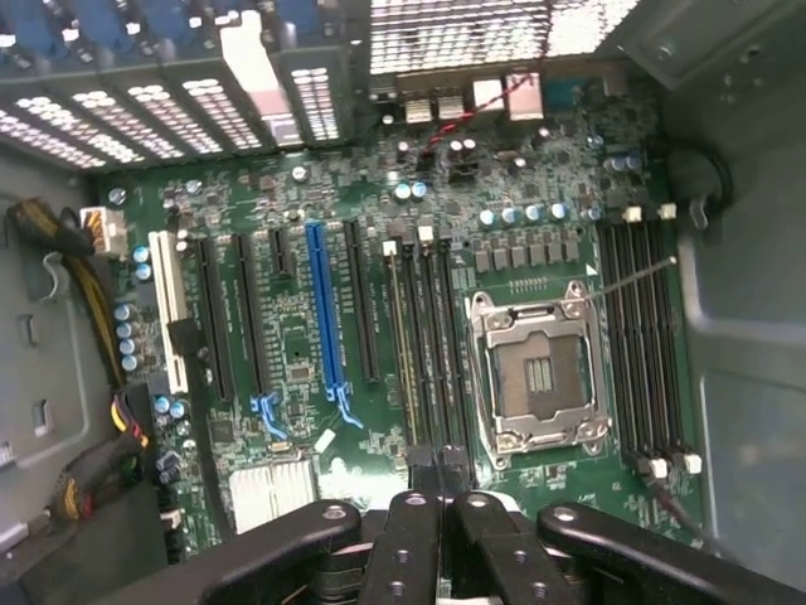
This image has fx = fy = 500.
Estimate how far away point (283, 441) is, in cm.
27.9
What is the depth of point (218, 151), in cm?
26.0
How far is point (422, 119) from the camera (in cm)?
26.4
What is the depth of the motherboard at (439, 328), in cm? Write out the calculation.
Real size ≈ 31.7 cm
Endpoints: (123, 359), (680, 305)
Size in pixels = sqrt((680 - 123)^2 + (359 - 305)^2) = 560 px
Depth = focal length * real size / size in pixels = 500 * 31.7 / 560 = 28.3 cm
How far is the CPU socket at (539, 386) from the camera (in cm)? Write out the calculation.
Real size ≈ 8.3 cm
Endpoints: (530, 304), (547, 448)
Size in pixels = sqrt((547 - 530)^2 + (448 - 304)^2) = 145 px
Depth = focal length * real size / size in pixels = 500 * 8.3 / 145 = 28.6 cm
